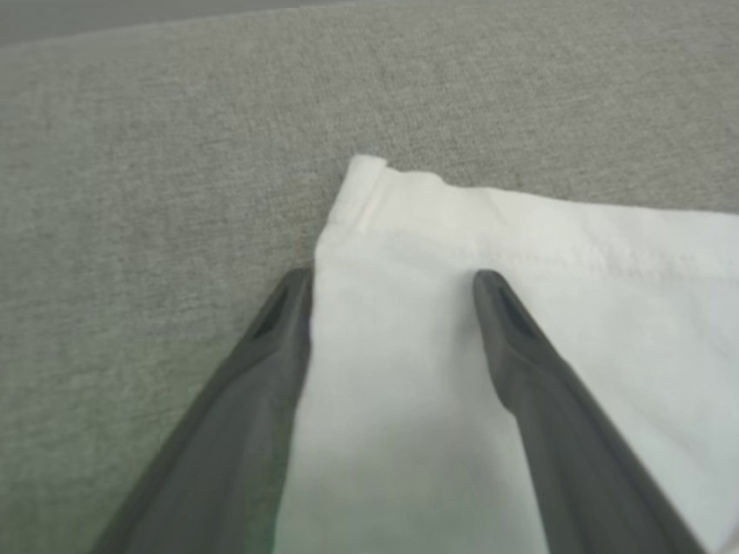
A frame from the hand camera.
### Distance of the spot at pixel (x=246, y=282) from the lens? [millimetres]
104 millimetres

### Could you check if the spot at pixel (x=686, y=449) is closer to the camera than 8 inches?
yes

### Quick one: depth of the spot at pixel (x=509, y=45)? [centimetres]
12.9 centimetres

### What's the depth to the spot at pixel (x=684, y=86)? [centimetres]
12.3 centimetres

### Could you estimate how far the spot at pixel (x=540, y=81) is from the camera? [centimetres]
12.3 centimetres

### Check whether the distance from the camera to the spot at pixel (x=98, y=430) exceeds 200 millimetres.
no

